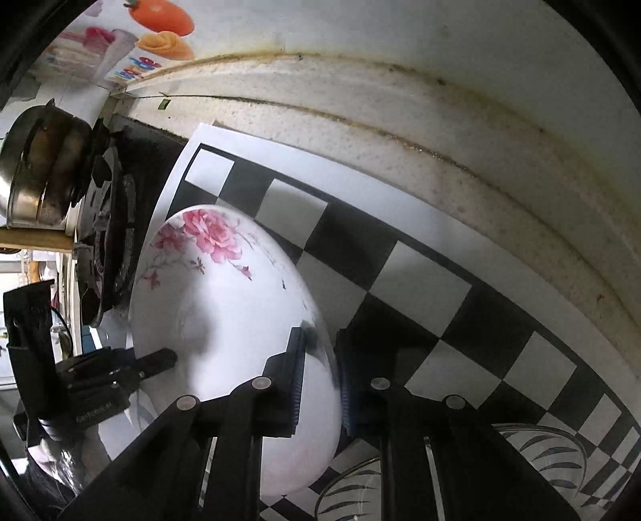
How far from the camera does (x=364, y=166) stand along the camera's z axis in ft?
0.43

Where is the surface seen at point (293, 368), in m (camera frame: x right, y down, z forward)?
(-0.010, 0.035, 0.087)

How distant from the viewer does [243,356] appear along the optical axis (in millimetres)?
152

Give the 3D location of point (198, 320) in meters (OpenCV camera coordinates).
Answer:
(-0.097, 0.038, 0.176)

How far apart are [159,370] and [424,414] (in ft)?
0.72

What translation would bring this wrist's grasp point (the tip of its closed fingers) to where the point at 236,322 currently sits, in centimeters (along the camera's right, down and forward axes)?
(-5.7, -0.4, 2.8)

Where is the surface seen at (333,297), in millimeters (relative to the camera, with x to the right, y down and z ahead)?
(8, 13, 139)

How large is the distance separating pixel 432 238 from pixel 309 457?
13.7 cm

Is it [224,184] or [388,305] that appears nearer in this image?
[388,305]

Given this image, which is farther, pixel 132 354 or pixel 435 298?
pixel 132 354

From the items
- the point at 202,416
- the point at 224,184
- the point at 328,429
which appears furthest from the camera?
the point at 224,184

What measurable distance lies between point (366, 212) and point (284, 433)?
0.11 metres

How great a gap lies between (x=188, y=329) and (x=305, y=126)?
0.18 meters

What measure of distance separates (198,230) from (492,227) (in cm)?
17.6

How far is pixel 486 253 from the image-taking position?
0.340 feet

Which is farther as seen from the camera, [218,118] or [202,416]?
[218,118]

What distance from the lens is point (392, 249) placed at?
12.5cm

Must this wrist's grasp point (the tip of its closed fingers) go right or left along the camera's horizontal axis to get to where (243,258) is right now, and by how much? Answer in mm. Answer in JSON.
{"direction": "left", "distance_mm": 47}

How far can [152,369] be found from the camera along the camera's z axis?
0.580 ft

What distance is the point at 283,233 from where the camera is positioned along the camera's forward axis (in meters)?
0.15

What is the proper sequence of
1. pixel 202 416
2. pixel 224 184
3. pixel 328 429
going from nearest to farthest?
pixel 202 416 < pixel 328 429 < pixel 224 184

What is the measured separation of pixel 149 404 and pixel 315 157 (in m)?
0.27

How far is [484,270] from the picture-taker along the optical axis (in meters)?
0.10

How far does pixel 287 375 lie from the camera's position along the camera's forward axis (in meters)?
0.08

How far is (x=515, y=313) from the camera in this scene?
3.79 inches

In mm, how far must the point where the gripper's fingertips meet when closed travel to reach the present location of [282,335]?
22

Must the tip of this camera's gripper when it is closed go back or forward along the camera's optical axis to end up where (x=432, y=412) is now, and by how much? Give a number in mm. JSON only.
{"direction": "back", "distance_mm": 67}
